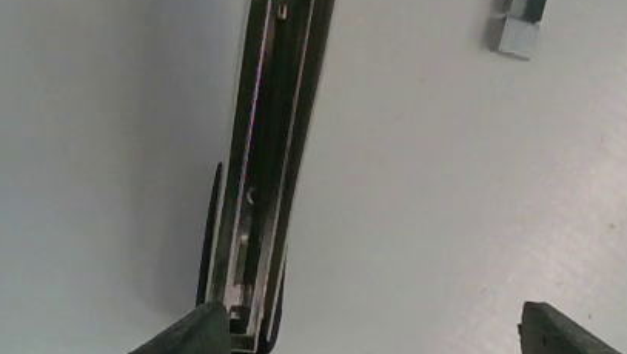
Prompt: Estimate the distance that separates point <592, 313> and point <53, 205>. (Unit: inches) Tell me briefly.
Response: Somewhere around 8.1 inches.

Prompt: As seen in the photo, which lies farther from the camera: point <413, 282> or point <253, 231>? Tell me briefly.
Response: point <413, 282>

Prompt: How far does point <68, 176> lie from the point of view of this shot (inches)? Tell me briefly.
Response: Looks like 9.3 inches.

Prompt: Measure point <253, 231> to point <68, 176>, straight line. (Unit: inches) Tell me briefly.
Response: About 2.9 inches, straight-line.

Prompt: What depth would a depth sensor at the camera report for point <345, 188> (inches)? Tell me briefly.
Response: Approximately 9.6 inches.

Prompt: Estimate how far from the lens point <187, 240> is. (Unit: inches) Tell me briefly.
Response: Somewhere near 9.5 inches.

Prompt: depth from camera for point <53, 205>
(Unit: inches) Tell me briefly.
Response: 9.3 inches or so.

